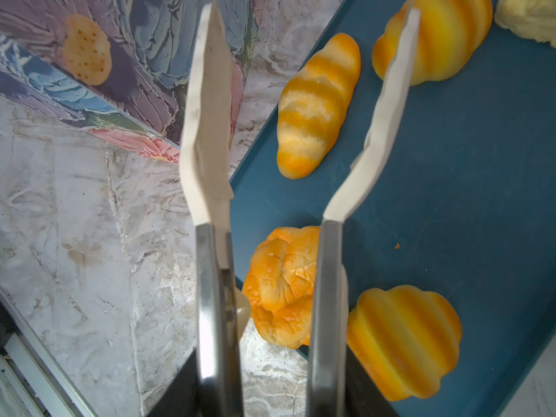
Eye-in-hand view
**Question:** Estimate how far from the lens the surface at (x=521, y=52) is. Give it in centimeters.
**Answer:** 20.3

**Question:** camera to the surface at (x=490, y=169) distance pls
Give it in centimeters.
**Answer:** 19.8

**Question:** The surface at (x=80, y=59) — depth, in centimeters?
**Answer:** 9.8

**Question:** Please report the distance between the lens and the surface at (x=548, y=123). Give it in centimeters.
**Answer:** 19.4

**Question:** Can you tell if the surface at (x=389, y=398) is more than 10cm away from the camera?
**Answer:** Yes

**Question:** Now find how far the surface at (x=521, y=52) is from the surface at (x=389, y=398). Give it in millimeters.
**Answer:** 282

